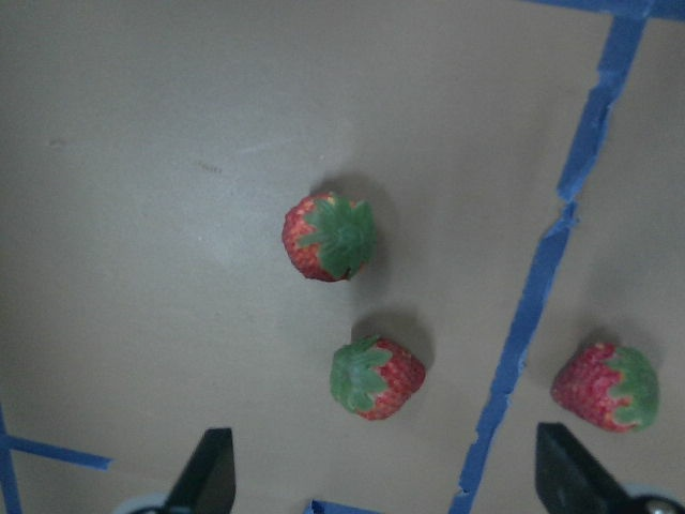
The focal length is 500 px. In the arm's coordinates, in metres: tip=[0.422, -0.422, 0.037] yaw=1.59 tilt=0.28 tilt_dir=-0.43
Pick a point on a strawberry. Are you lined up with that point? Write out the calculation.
Strawberry: pixel (377, 374)
Going straight down, the gripper lands at: (385, 400)
Offset right in the image: about -0.003 m
Offset up in the image: about 0.008 m
Image right, in the arm's axes = (cos(yaw), sin(yaw)) = (cos(1.59), sin(1.59)) = (-0.019, 1.000)
Image up, in the arm's axes = (-sin(yaw), cos(yaw)) = (-1.000, -0.019)
Move = offset right * image right + offset up * image up = -0.003 * (-0.019, 1.000) + 0.008 * (-1.000, -0.019) = (-0.008, -0.003) m
Target = tip + move = (0.422, -0.422) + (-0.008, -0.003) = (0.414, -0.425) m
Length of the move = sqrt((-0.008)^2 + (-0.003)^2) = 0.009 m
Lined up (within 0.02 m)? 0.009 < 0.02, so yes
